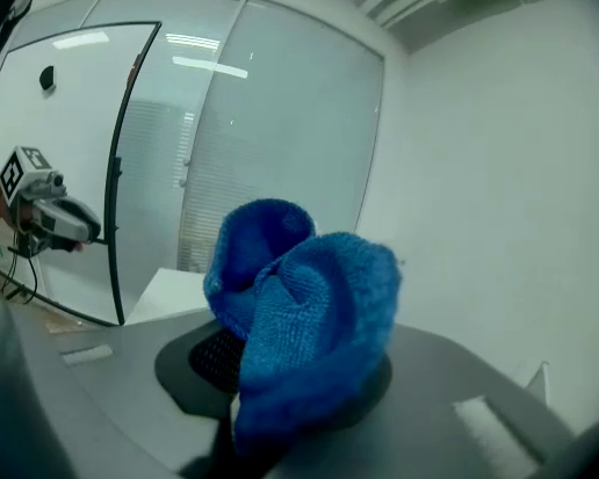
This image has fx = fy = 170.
I need to know which is nearer the camera, pixel (297, 146) or pixel (401, 137).
A. pixel (297, 146)
B. pixel (401, 137)
A.

Would pixel (325, 167) be farther from the viewpoint than pixel (157, 193)?
A. No
B. Yes
B.

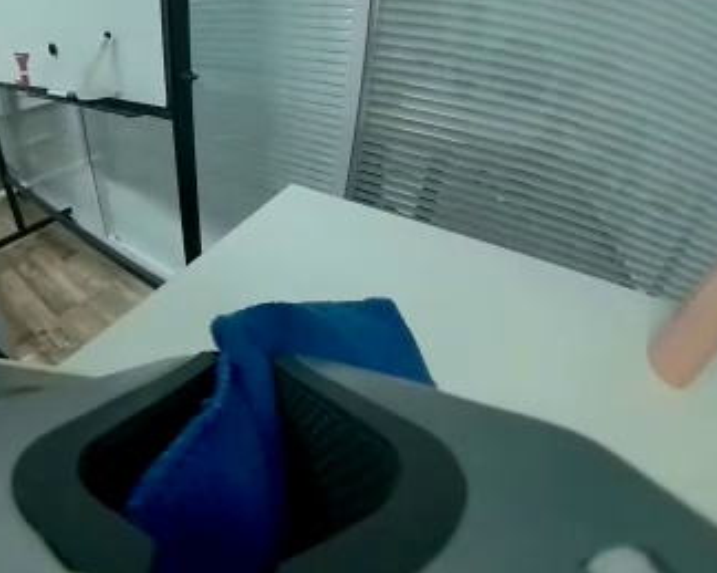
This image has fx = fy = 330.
I need to know which is nearer the camera, pixel (226, 87) or pixel (120, 184).
A. pixel (120, 184)
B. pixel (226, 87)
B.

Would pixel (122, 98) be farther from the viewpoint than pixel (456, 301)?
A. Yes
B. No
A.

